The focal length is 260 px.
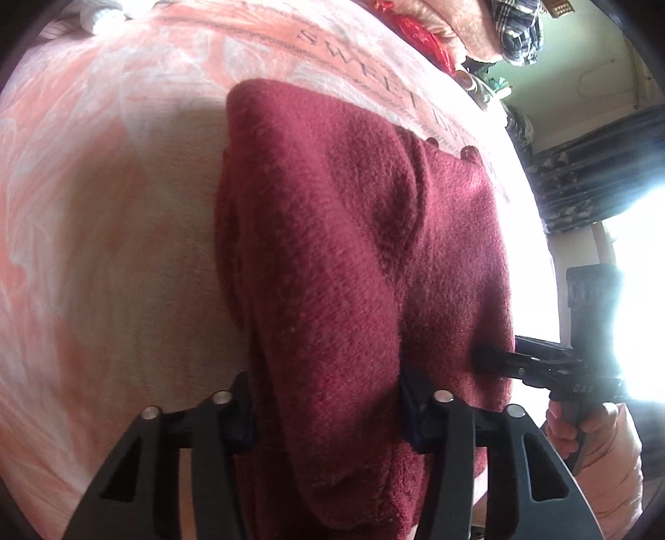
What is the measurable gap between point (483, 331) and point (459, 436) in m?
0.12

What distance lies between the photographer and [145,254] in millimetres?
98

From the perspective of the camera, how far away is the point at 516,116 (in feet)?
4.40

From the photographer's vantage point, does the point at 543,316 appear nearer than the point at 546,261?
Yes

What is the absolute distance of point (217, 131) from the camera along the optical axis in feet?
0.42

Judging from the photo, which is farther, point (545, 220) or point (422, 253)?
point (545, 220)

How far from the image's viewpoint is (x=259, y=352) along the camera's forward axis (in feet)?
0.27

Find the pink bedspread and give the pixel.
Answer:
(104, 199)

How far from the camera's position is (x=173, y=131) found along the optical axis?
0.365ft

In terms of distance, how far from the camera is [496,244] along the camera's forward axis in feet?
0.54

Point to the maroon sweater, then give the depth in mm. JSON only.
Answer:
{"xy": [357, 258], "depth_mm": 90}

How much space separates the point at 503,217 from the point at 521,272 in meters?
0.10

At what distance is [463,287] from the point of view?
146 mm

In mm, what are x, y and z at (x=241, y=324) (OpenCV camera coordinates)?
(-43, 20, 116)

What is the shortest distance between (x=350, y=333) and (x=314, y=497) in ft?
0.21

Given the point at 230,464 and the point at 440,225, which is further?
the point at 440,225

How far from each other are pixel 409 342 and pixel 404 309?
1.8cm

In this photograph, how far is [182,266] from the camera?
108mm

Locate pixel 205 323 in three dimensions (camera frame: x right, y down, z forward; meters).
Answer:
(-0.060, 0.020, 0.109)
